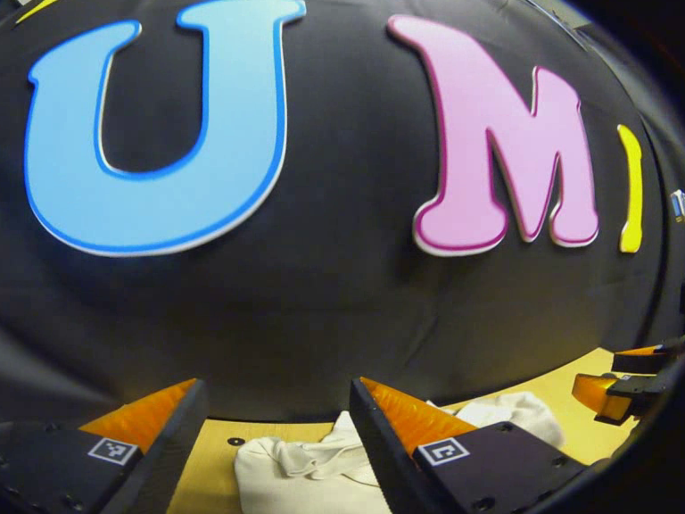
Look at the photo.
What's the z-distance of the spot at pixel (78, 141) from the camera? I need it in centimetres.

Somewhere near 16.7 centimetres.

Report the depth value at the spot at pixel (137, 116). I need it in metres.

I'd say 0.181 metres.

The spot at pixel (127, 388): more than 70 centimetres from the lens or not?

No

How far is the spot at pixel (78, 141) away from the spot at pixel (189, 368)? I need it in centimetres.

Close to 32.4 centimetres.

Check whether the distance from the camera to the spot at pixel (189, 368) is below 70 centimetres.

Yes

